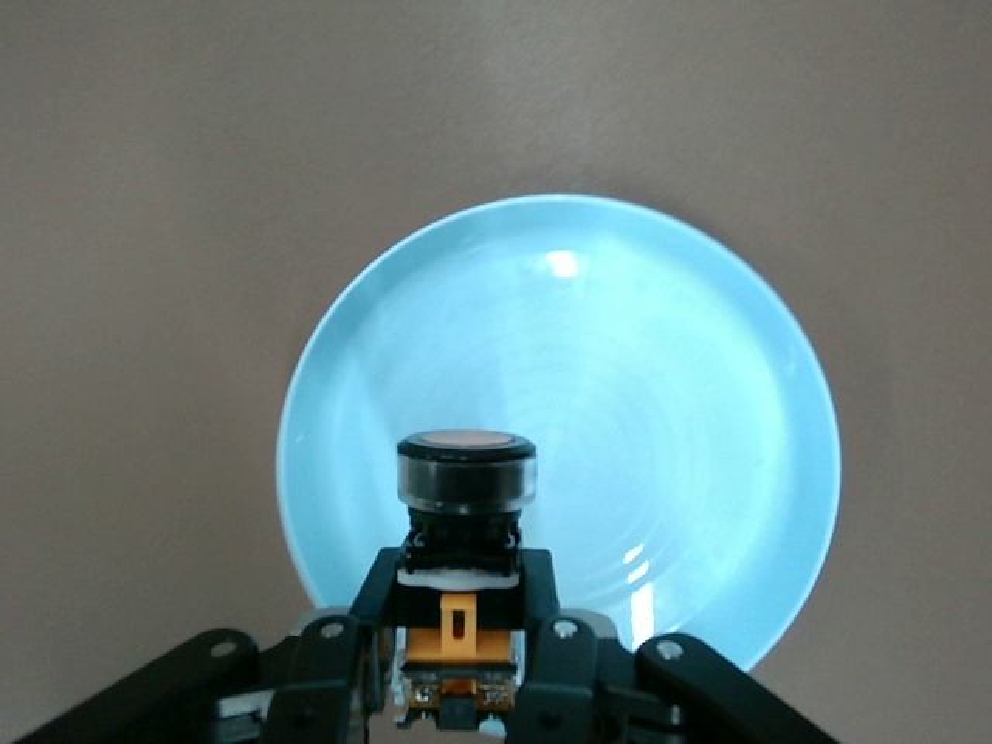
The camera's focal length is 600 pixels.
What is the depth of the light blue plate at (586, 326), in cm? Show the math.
Physical span ≈ 17.9 cm
Edge pixels: (295, 376), (840, 458)
Apparent span = sqrt((840 - 295)^2 + (458 - 376)^2) = 551 px
Distance from the camera = focal length * physical span / apparent span = 600 * 17.9 / 551 = 19.5 cm
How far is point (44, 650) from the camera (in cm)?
23.8
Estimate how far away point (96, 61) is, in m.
0.21
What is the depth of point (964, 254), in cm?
20.2
